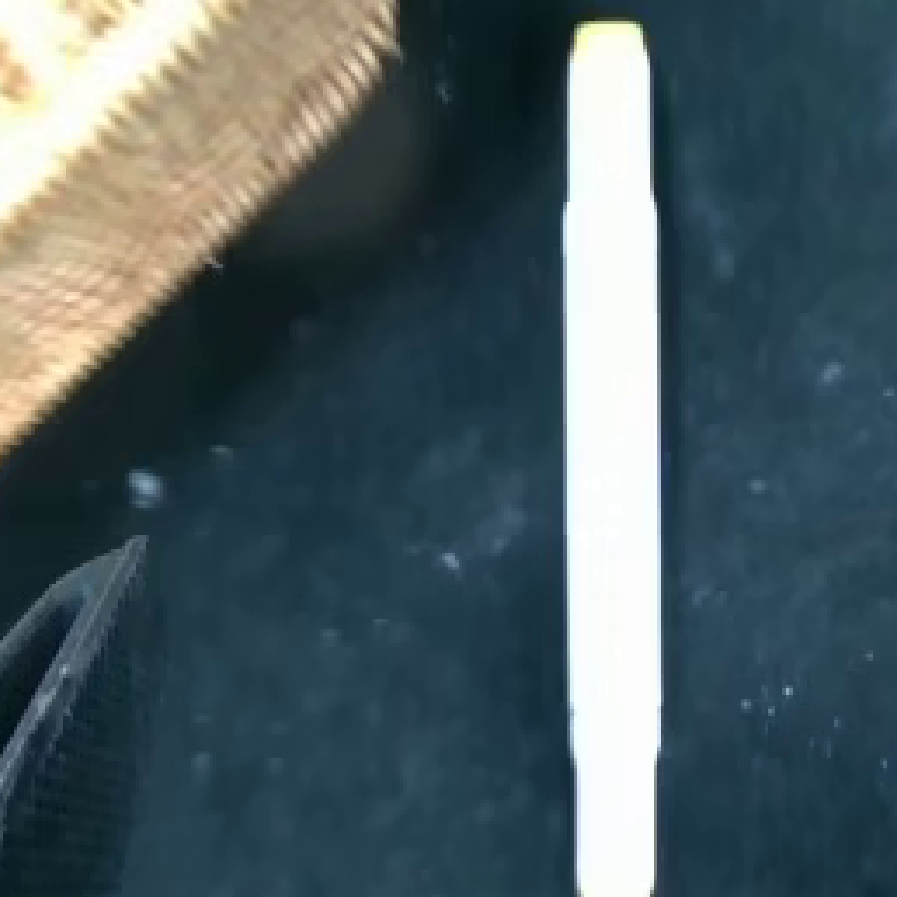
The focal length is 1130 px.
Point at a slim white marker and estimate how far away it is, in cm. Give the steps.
Location: (617, 637)
Edge pixels: (568, 472), (658, 472)
Apparent span = 658 - 568 = 90 px
Physical span: about 1.6 cm
Depth = focal length * physical span / apparent span = 1130 * 1.6 / 90 = 20.1 cm
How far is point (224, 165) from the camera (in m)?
0.181
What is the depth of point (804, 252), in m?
0.202
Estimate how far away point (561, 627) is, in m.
0.207
